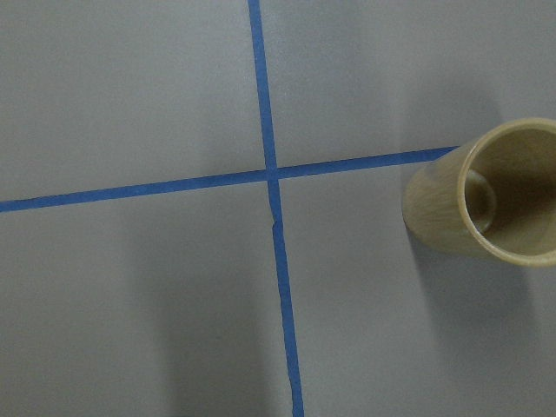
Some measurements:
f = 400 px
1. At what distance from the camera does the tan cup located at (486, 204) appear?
0.337 m
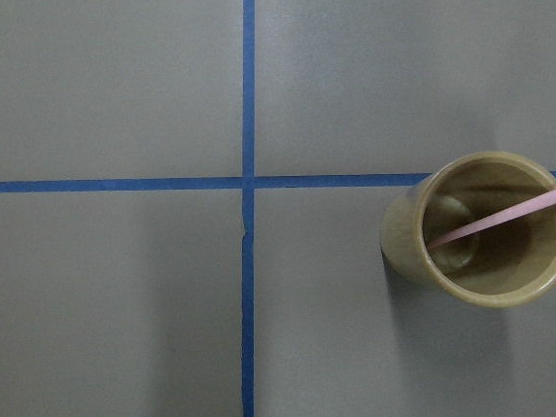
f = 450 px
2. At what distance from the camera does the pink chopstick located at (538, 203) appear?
0.241 m
